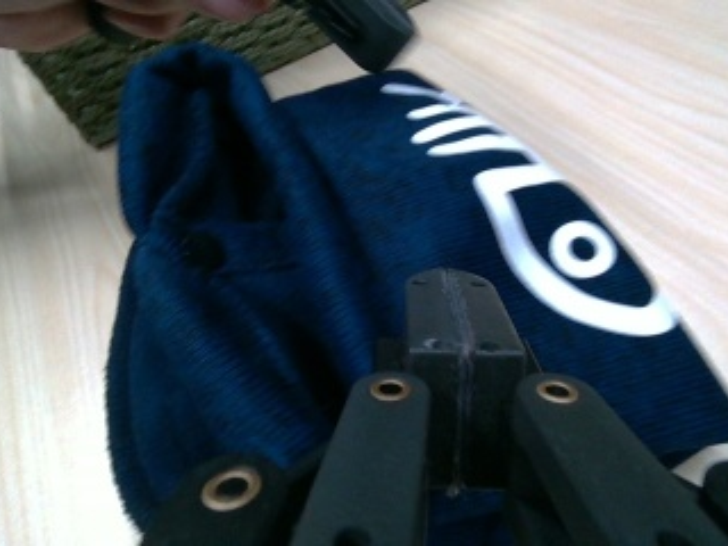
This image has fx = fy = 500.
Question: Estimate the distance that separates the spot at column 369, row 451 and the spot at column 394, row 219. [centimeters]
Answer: The distance of the spot at column 369, row 451 from the spot at column 394, row 219 is about 11.4 cm.

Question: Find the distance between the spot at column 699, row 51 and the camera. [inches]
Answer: In camera coordinates, the spot at column 699, row 51 has a depth of 10.7 in.

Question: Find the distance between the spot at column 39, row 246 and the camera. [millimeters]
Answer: Measured from the camera, the spot at column 39, row 246 is 281 mm away.

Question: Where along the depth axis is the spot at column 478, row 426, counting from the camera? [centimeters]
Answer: From the lens, the spot at column 478, row 426 is about 7.7 cm away.

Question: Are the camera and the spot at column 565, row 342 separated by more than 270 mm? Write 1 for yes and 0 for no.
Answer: 0

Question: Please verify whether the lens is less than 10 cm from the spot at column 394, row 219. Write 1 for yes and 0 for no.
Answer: 0

